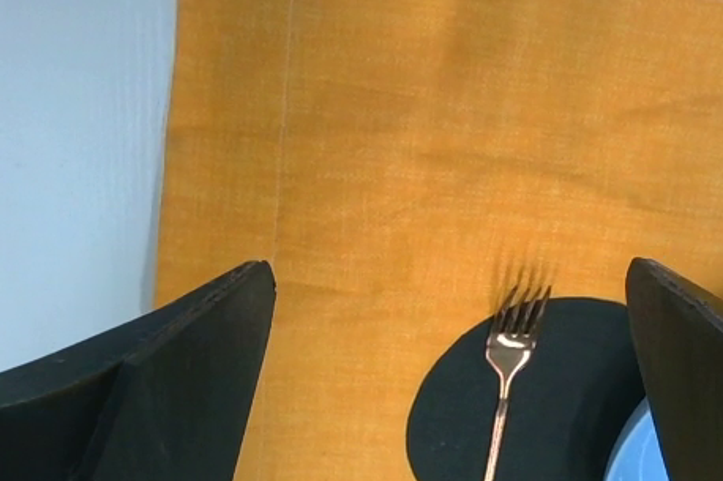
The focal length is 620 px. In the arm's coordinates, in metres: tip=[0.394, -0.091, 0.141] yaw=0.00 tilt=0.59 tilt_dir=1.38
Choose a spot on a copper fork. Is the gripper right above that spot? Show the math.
Copper fork: at (515, 328)
Going straight down, the gripper lands at: (414, 161)
Gap right in the image ≈ 0.047 m
Gap up in the image ≈ -0.085 m
Image right, in the arm's axes = (cos(yaw), sin(yaw)) = (cos(0.00), sin(0.00)) = (1.000, 0.000)
Image up, in the arm's axes = (-sin(yaw), cos(yaw)) = (0.000, 1.000)
Move = gap right · image right + gap up · image up = 0.047 · (1.000, 0.000) + (-0.085) · (0.000, 1.000) = (0.047, -0.085) m
Goal = tip + move = (0.394, -0.091) + (0.047, -0.085) = (0.441, -0.176) m
Length of the move = √(0.047² + (-0.085)²) = 0.097 m
Lined up (within 0.02 m)? 0.097 ≥ 0.02, so no
